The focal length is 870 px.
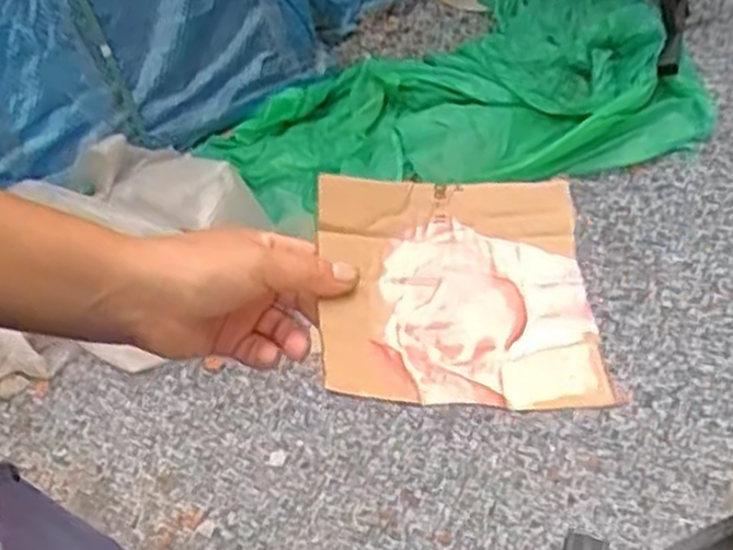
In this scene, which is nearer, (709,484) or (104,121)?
(709,484)

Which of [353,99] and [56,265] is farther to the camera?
[353,99]

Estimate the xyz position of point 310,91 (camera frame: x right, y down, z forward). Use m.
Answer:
(-0.118, -0.387, 1.833)

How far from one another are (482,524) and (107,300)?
3.442ft

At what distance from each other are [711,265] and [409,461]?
716 millimetres

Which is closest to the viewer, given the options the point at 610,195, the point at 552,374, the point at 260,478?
the point at 552,374

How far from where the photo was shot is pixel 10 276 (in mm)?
420

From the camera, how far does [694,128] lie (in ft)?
6.24

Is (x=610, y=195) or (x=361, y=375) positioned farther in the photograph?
(x=610, y=195)

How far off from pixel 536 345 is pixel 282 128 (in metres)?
1.40

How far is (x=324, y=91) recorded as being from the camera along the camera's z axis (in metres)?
1.83

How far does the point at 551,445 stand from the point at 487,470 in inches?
4.73

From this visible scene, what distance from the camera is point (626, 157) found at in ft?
6.09

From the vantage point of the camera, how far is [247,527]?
4.436ft

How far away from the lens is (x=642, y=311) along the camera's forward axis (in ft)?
5.29

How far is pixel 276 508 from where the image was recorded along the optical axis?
1372 mm

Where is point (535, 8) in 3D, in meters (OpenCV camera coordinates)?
(0.377, -0.598, 1.969)

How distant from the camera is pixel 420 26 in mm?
2036

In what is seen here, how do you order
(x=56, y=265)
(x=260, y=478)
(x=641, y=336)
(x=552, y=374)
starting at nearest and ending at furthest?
(x=56, y=265), (x=552, y=374), (x=260, y=478), (x=641, y=336)

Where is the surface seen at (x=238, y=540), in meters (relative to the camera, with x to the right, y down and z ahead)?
(-0.199, 0.412, 1.341)

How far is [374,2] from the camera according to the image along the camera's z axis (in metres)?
2.08

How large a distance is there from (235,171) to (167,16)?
0.32m

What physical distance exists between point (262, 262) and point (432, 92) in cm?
141.9
